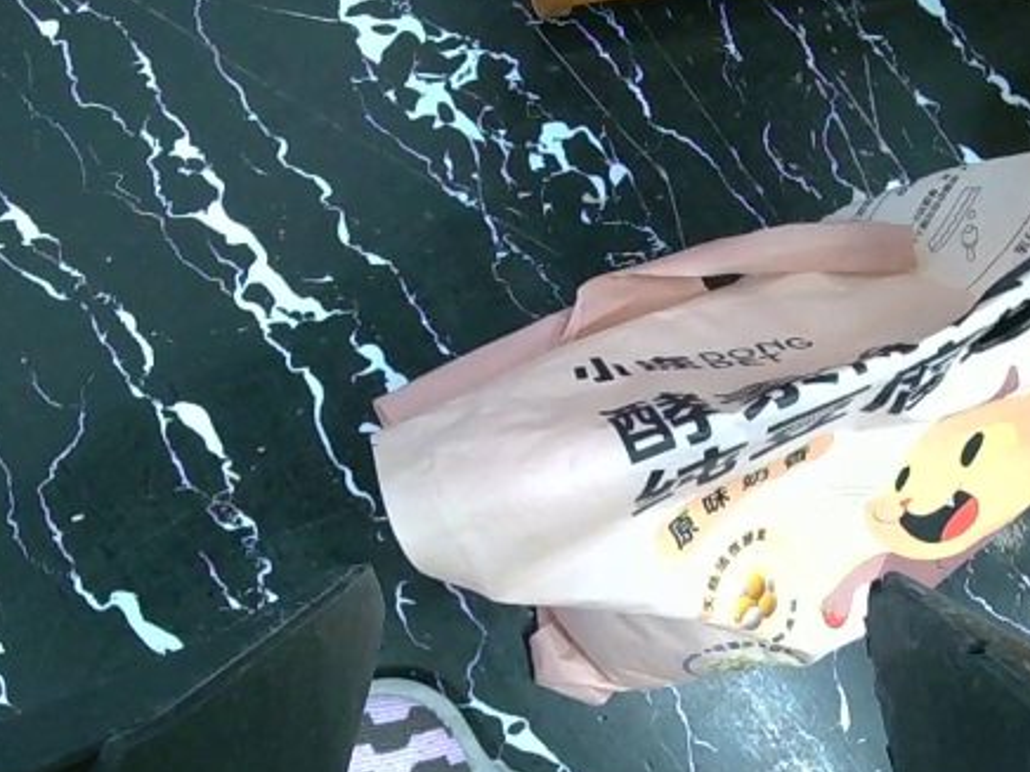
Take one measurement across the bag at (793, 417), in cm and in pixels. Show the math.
True span ≈ 12.9 cm
Endpoints: (737, 236), (860, 633)
Apparent span = sqrt((860 - 737)^2 + (633 - 236)^2) = 416 px
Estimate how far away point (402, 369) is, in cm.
36.3
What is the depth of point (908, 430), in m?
0.252
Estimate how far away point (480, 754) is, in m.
0.338
